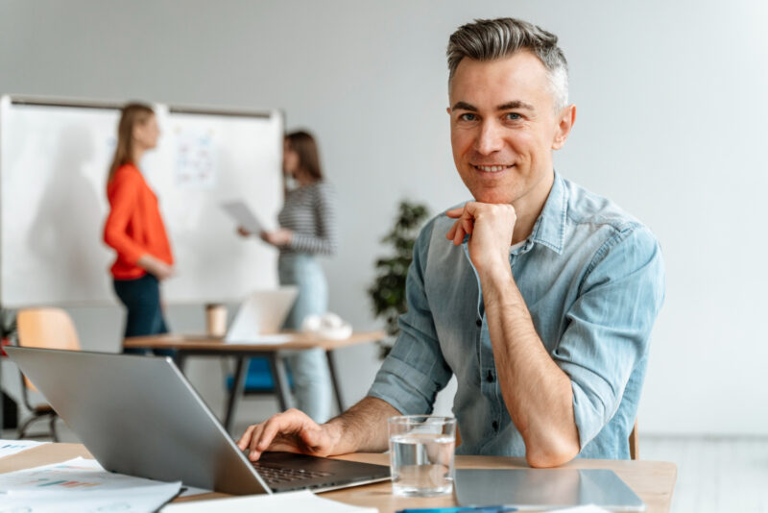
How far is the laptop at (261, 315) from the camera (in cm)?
377.1
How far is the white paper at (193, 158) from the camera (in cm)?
537.9
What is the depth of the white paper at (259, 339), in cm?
371.5
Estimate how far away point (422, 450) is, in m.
0.946
